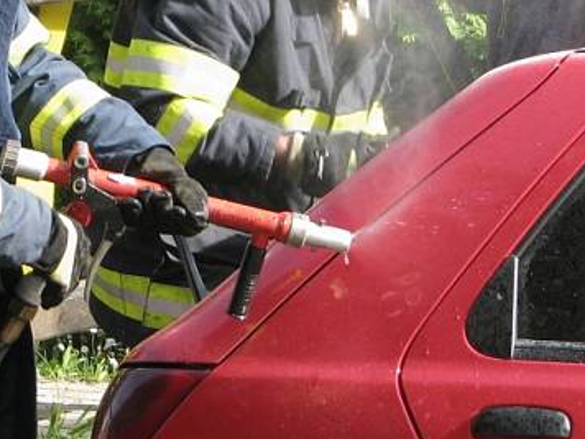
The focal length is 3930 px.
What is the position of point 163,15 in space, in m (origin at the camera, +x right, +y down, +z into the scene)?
(-0.26, -0.41, 7.91)

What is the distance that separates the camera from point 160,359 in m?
6.18

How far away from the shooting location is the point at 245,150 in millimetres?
7916

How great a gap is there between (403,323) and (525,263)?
21 centimetres

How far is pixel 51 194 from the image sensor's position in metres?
13.6

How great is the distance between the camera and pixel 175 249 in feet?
26.7

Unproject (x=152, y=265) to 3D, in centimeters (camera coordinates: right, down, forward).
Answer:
(-30, 10, 828)

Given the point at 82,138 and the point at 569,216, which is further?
the point at 82,138

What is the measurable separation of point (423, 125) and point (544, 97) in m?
0.32

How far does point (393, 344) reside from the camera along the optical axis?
5.88m

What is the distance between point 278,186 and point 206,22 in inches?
15.4

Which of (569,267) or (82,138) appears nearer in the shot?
(569,267)

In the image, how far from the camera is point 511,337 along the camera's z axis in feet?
19.0

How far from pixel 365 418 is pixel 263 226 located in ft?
1.37

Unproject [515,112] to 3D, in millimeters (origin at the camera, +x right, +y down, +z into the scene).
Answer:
(345, -166, 6094)

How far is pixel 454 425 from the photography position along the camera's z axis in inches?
227

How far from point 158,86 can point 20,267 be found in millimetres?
1448

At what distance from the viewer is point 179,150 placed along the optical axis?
7.89 metres

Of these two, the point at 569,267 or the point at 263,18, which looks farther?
the point at 263,18

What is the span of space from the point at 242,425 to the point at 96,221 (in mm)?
1273

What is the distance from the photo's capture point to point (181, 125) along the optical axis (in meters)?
7.85
